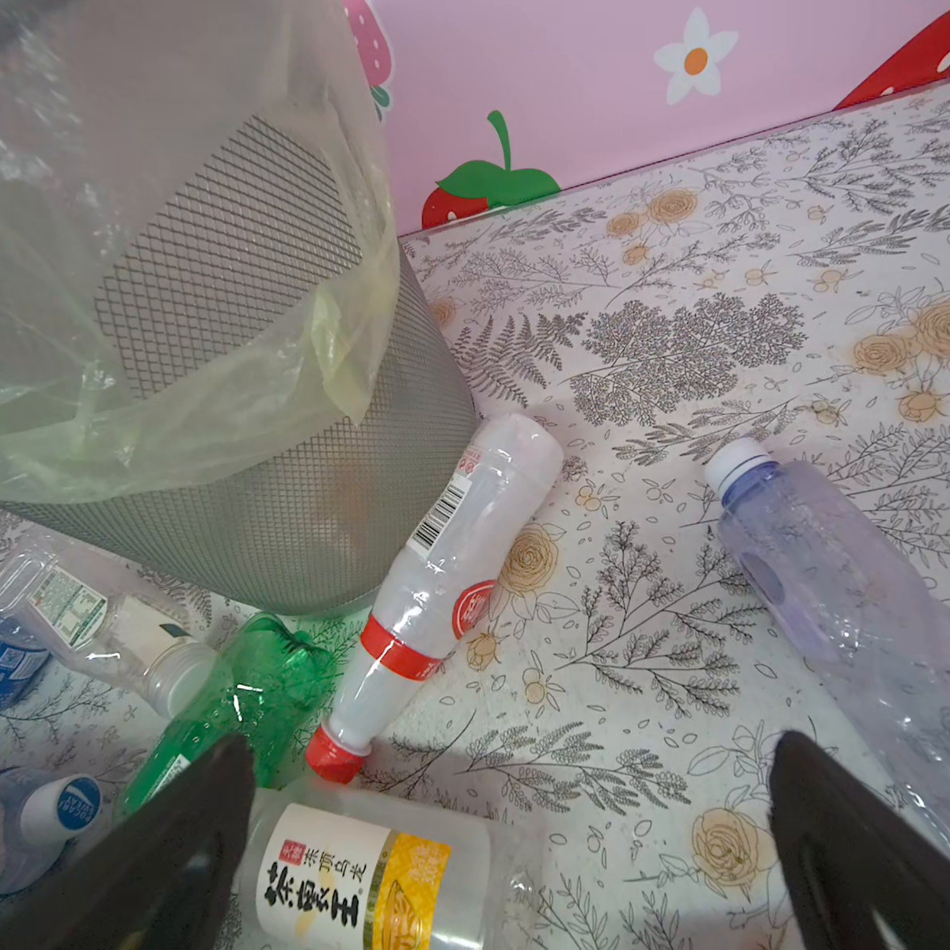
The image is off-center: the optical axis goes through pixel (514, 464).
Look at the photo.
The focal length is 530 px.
To reach the whitish red-labelled bottle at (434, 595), what x, y, z offset in inches should be added to the fingertip position? Axes are the camera's: x right, y down, z forward.
Answer:
(-1.6, 0.6, 7.3)
